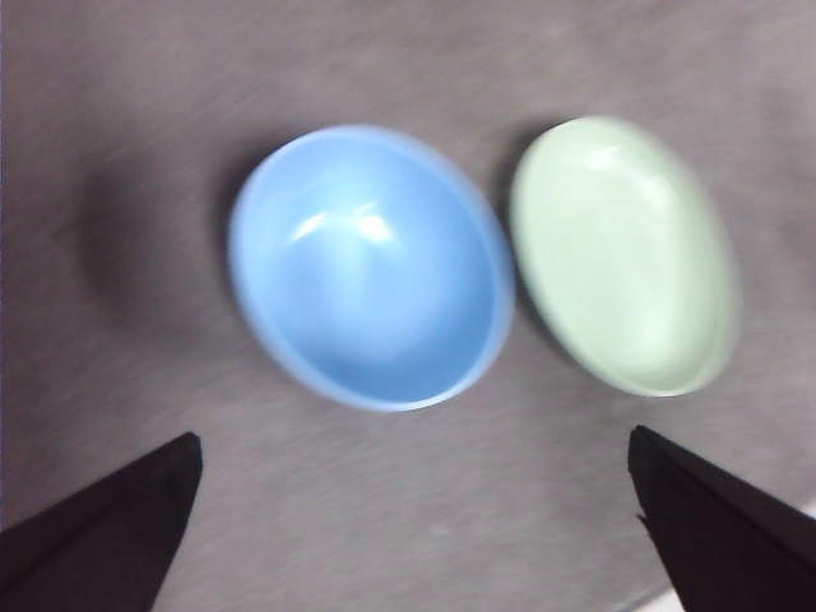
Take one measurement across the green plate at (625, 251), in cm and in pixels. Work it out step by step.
Real size ≈ 20.0 cm
Edges: (561, 124), (687, 390)
Apparent size = √((687 − 561)² + (390 − 124)²) = 294 px
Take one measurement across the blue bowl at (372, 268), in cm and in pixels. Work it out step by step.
Real size ≈ 13.8 cm
Edges: (288, 144), (454, 394)
Apparent size = √((454 − 288)² + (394 − 144)²) = 300 px
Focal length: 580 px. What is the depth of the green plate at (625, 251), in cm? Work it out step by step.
Distance = focal length × real size ÷ apparent size = 580 × 20.0 ÷ 294 = 39.5 cm
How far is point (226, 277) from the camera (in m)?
0.288
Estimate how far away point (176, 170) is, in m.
0.288
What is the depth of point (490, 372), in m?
0.349
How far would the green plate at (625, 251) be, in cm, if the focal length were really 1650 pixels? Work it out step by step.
Distance = focal length × real size ÷ apparent size = 1650 × 20.0 ÷ 294 = 112.2 cm
